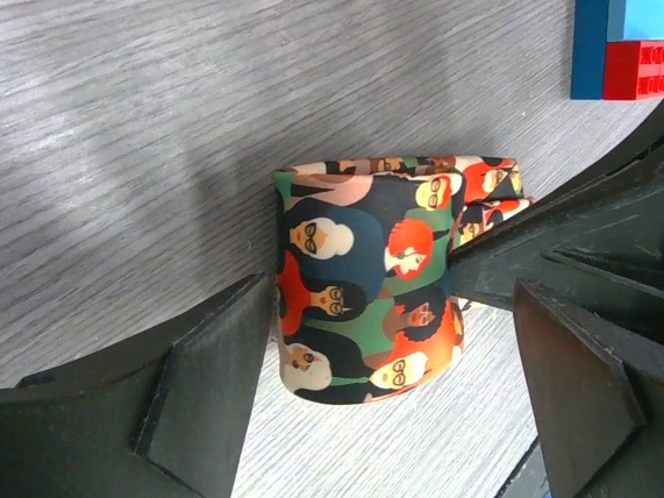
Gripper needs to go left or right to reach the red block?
Right

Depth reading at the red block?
About 27.1 centimeters

